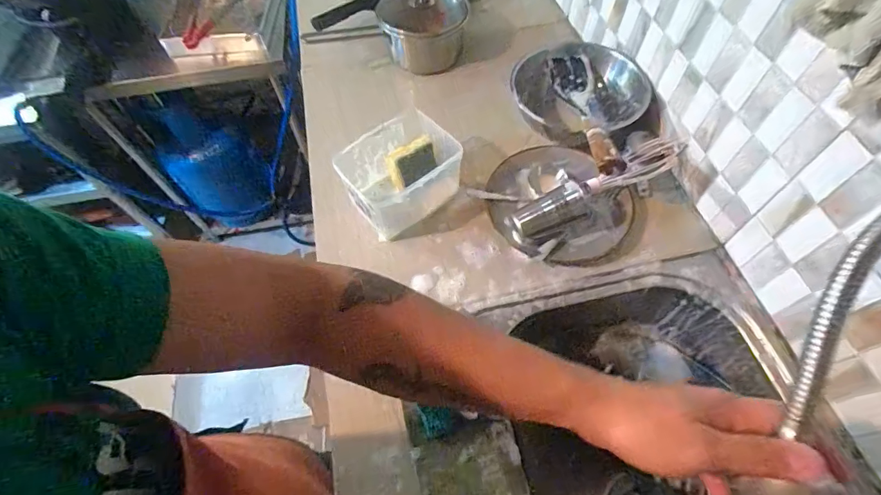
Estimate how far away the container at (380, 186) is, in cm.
65.4
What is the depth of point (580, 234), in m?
0.639
